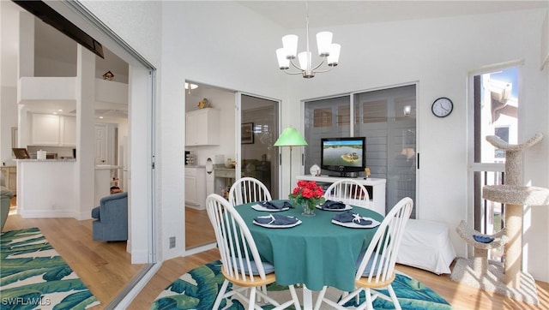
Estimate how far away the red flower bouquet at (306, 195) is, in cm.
199.8
